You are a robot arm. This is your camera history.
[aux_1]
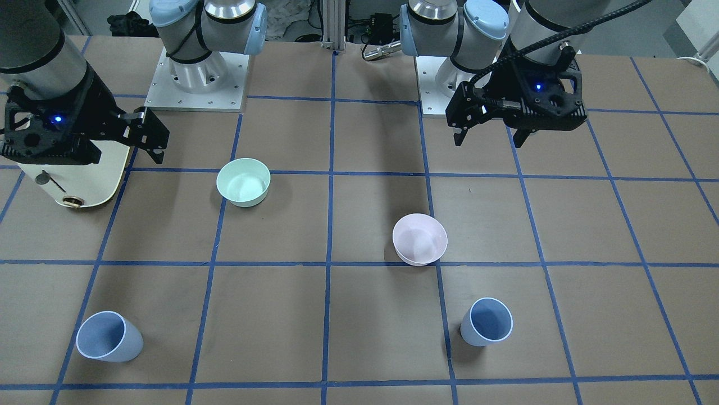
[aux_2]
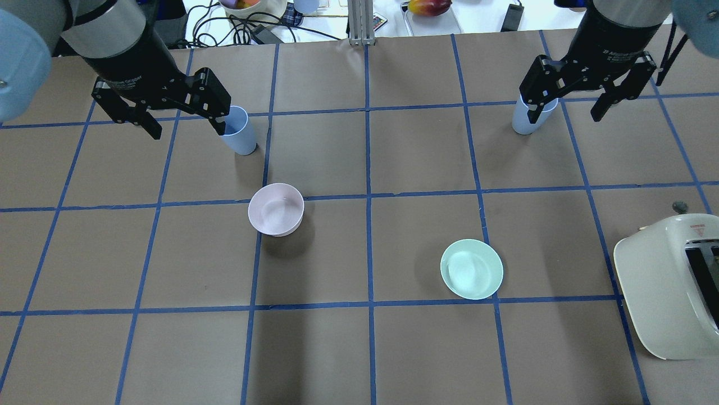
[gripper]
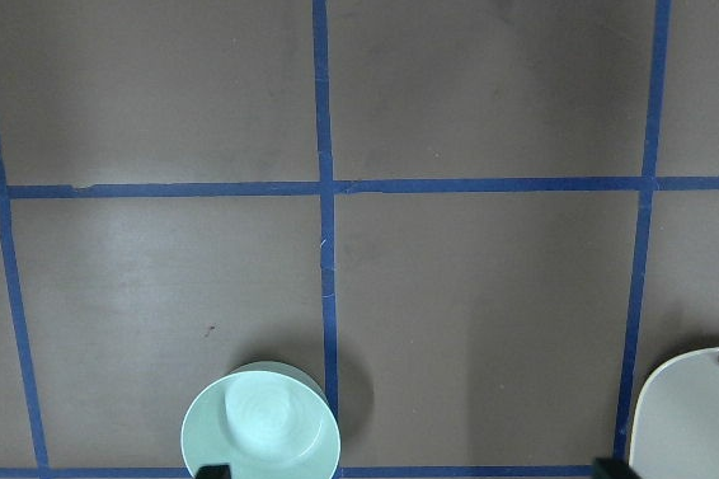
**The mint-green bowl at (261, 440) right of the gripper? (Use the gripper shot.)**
no

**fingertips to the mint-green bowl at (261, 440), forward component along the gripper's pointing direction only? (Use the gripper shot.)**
12.7 in from the fingertips.

